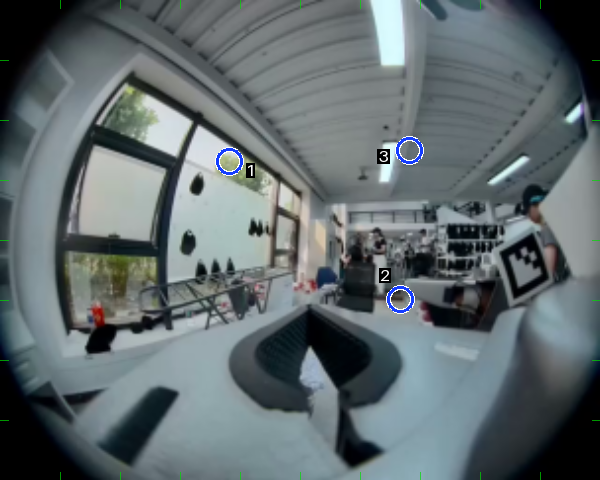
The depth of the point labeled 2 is 2.79 metres.
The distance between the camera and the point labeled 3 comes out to 1.85 metres.
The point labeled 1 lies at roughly 1.64 metres from the camera.
